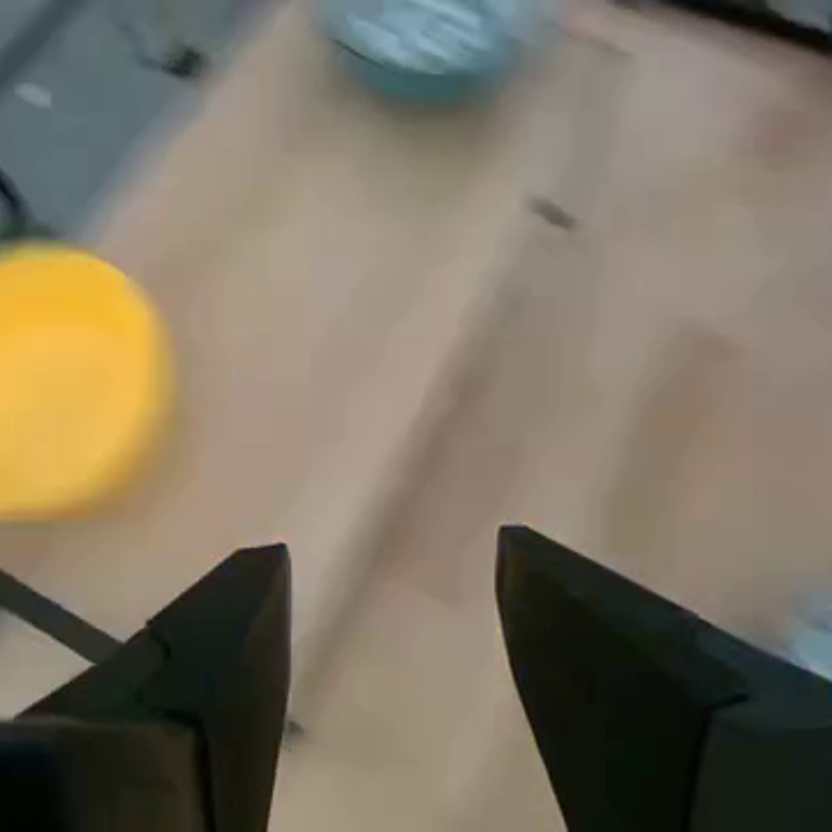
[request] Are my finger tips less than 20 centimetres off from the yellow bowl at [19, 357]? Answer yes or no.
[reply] No.
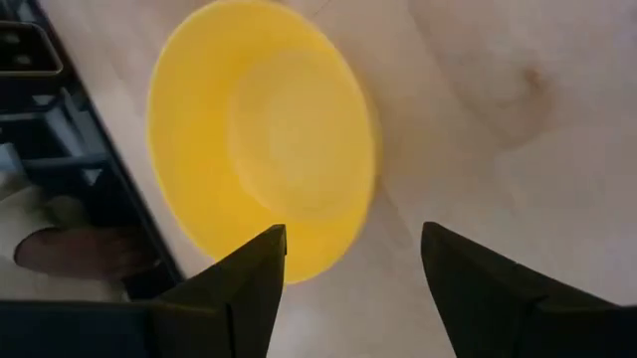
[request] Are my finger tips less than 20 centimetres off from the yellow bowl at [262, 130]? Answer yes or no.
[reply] Yes.
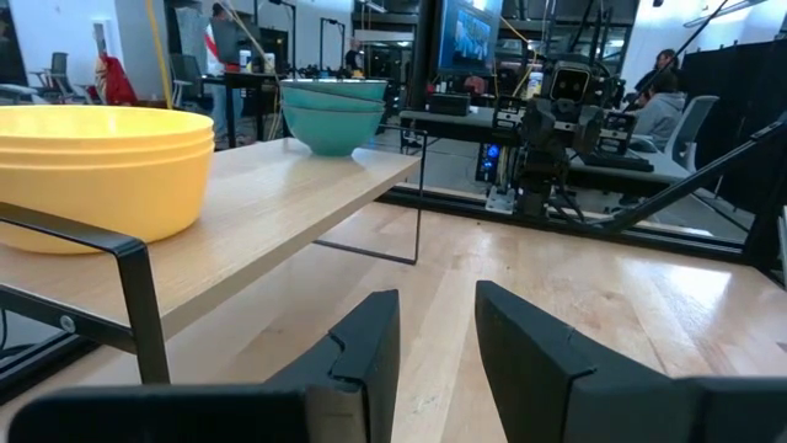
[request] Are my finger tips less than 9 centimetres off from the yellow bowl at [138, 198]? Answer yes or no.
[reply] No.
